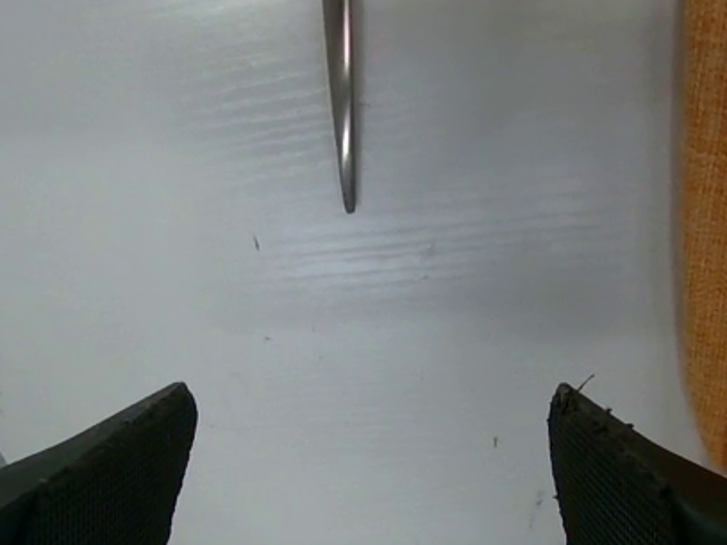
depth at pixel (333,49) ... 19.3cm
true distance pixel (443,156) to pixel (202,367) ... 11.6cm
sensor-to-pixel (443,156) distance ... 20.6cm
spatial distance pixel (420,118) to pixel (333,49) ... 3.0cm
farther item, pixel (476,131) vs pixel (483,411) ... Pixel (483,411)
farther item, pixel (115,29) vs pixel (202,367) ... Pixel (202,367)
